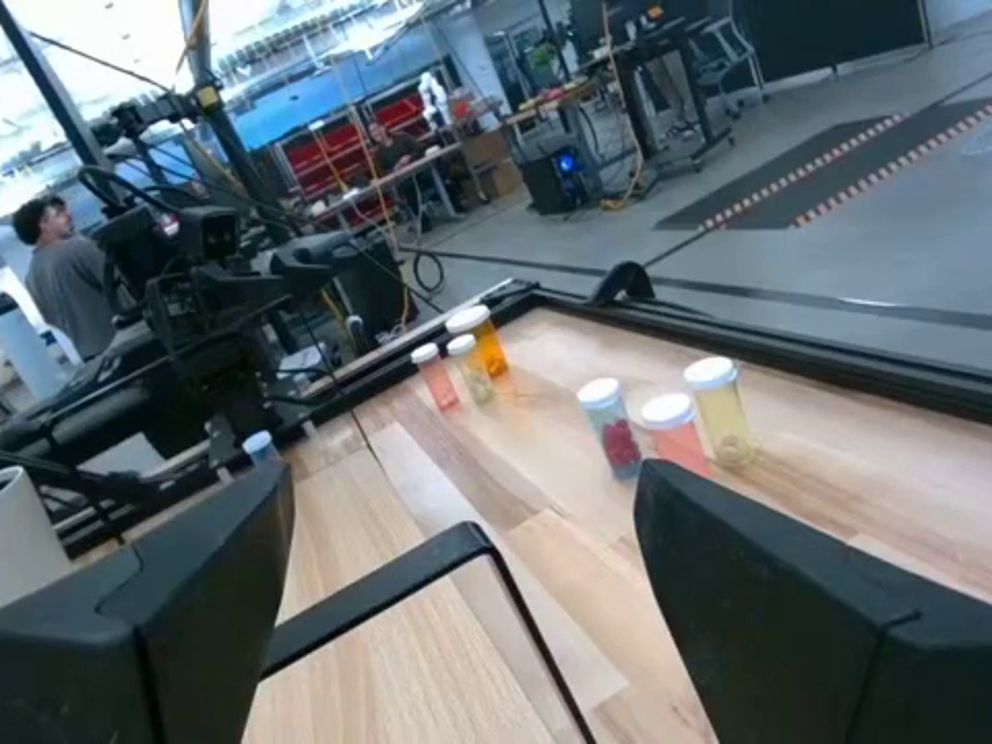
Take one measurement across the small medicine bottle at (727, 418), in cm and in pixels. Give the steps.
True size ≈ 6.7 cm
Edges: (705, 360), (744, 463)
Size in the image = √((744 − 705)² + (463 − 360)²) = 110 px
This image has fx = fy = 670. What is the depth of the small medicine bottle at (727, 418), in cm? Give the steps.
Depth = focal length × true size / size in the image = 670 × 6.7 / 110 = 40.8 cm
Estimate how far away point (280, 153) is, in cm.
408.8
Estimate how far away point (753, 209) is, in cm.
313.9
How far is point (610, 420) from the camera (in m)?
0.423
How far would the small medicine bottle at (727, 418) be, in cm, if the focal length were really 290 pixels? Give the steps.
Depth = focal length × true size / size in the image = 290 × 6.7 / 110 = 17.7 cm
